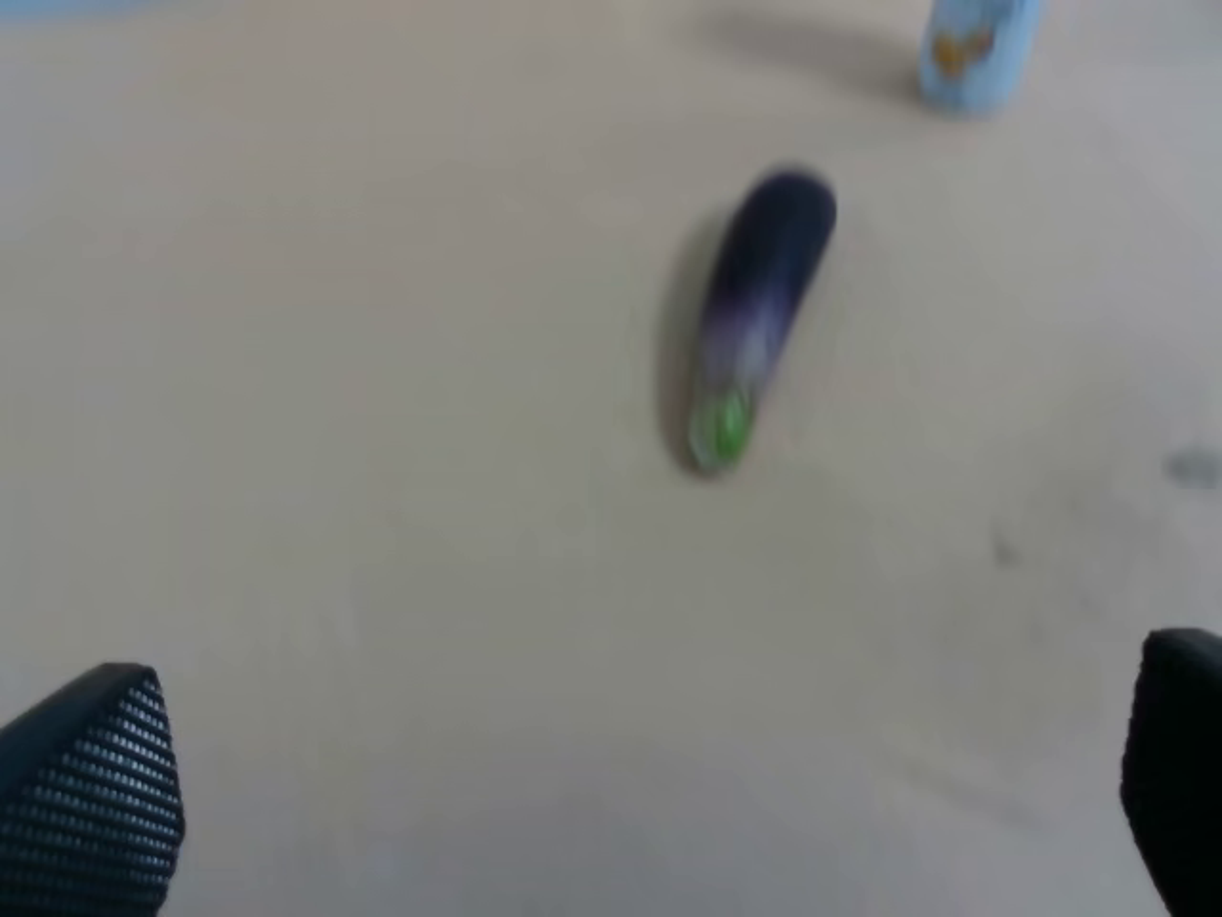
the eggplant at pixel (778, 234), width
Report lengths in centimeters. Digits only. 3.4
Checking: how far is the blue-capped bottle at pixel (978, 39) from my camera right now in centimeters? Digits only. 50.4
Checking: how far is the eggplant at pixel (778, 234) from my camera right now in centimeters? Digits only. 45.3
